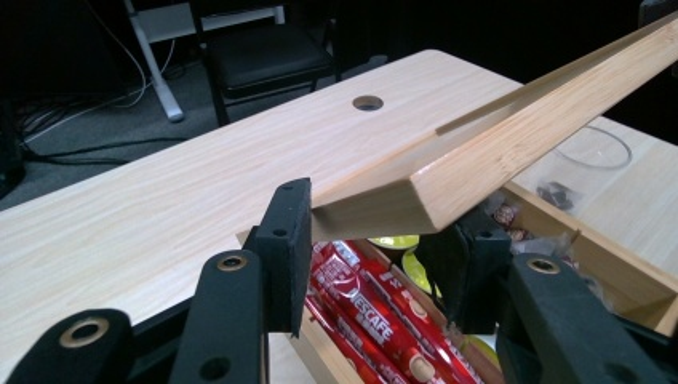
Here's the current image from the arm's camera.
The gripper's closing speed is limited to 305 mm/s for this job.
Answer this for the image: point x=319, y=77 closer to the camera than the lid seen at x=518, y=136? no
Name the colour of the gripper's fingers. Black
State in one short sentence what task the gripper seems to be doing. The gripper seems to be opening or closing the lid of a wooden box.
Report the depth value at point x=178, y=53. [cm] 205.0 centimetres
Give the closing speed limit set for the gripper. The gripper's closing speed limit is 305 mm/s.
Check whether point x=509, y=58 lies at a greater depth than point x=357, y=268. yes
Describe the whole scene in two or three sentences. A black two-fingered gripper is at a tilted wooden panel above a compartmented wooden box on a pale wood-grain table. The box holds red Nescafe sachets, some yellow-green items and small wrapped pieces. A black chair, a table leg and loose cables can be seen in the dark background.
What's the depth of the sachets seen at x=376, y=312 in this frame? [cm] 22.0 centimetres
